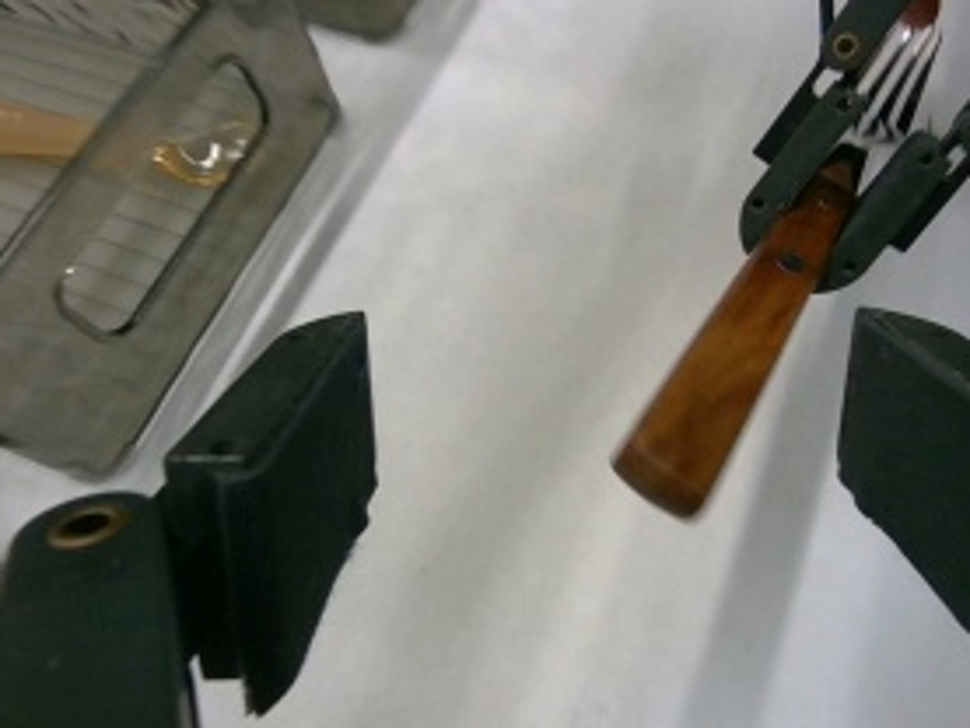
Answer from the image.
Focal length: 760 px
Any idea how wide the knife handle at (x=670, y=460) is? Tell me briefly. 14 mm
